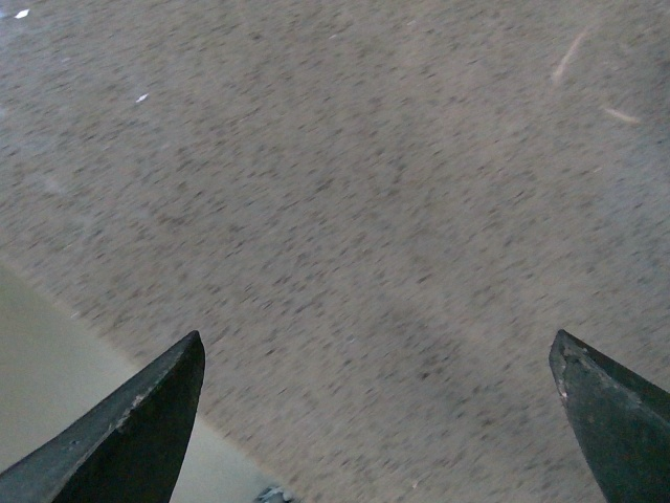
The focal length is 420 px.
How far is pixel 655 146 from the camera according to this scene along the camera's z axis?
0.216 m

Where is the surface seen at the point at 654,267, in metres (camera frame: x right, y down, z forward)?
(0.155, 0.005, 0.201)

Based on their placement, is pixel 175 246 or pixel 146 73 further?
pixel 146 73

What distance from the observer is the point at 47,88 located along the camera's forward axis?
22.8 centimetres

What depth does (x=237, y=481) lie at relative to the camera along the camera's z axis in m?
0.189

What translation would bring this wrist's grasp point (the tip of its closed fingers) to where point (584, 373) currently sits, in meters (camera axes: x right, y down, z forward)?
(0.044, 0.003, -0.015)

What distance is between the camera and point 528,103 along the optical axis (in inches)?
8.76

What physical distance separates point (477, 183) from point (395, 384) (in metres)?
0.107

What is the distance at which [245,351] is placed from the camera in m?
0.195

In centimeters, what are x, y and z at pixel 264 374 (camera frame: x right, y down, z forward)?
(-3.2, 5.4, 19.3)

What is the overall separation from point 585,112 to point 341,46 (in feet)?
0.448

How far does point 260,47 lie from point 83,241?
0.458 ft

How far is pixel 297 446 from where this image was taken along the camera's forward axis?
0.186 m

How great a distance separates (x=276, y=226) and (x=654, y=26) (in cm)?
23.9

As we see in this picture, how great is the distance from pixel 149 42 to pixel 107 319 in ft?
0.507

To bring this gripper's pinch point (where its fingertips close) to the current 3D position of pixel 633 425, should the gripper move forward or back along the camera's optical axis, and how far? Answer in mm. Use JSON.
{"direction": "back", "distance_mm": 27}

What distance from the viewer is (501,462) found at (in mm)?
183

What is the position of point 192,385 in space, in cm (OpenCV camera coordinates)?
(-3.1, 2.8, 9.1)

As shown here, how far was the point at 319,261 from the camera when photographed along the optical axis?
8.02 inches

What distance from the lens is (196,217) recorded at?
20.9 centimetres

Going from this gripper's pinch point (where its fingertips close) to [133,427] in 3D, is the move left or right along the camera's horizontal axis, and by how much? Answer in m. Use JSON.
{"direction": "left", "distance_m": 0.043}

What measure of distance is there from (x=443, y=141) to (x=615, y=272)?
105mm

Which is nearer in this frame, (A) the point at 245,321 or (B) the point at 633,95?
(A) the point at 245,321

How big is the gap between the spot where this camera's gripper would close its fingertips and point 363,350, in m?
0.095
